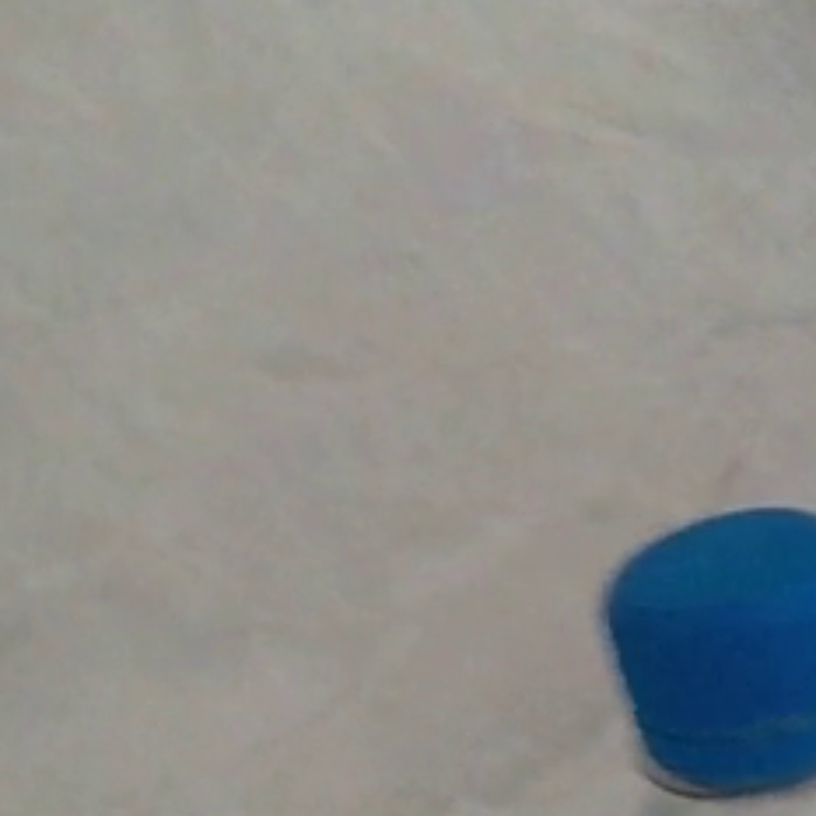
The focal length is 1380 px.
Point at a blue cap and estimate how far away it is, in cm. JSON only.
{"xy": [740, 621], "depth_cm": 15.1}
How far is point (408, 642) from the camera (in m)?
0.43
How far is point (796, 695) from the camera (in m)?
0.15
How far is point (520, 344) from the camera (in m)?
0.50
